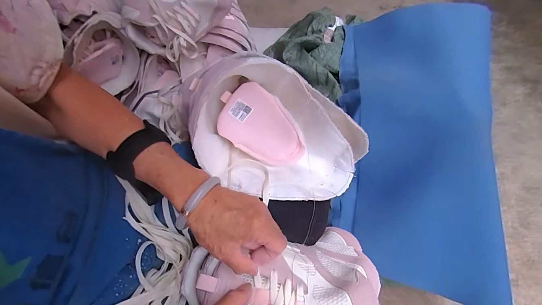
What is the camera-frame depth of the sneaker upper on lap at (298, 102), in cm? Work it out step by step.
Edges: (189, 132), (366, 134)
Physical span parallel to the image plane: about 22.2 cm
Apparent span = sqrt((366 - 189)^2 + (134 - 132)^2) = 177 px
Focal length: about 260 px
Depth = focal length * physical span / apparent span = 260 * 22.2 / 177 = 32.6 cm
